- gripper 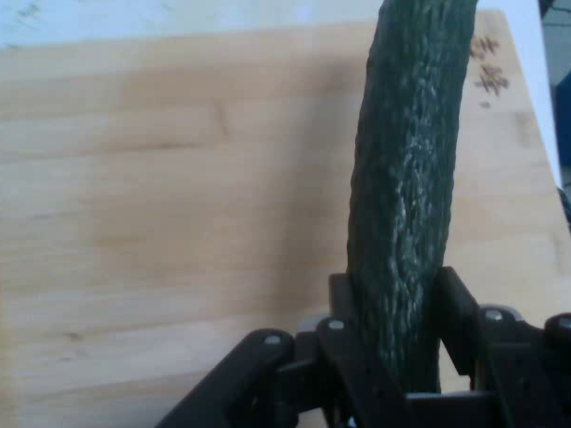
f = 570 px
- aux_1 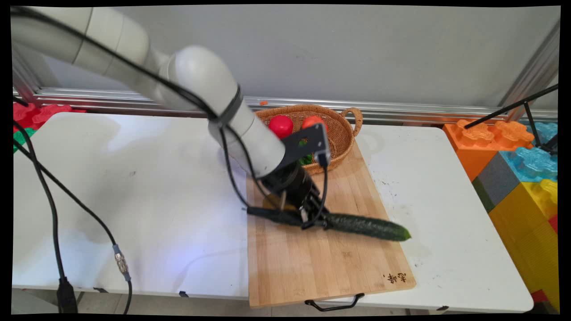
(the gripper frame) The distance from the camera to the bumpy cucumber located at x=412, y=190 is 17.4 centimeters.
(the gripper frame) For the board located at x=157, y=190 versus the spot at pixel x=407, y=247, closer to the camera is the spot at pixel x=407, y=247.
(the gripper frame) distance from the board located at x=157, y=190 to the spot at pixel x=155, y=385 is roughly 9.7 centimeters
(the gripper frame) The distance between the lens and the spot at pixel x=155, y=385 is 27.0 centimeters.
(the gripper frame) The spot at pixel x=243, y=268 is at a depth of 28.7 centimeters.
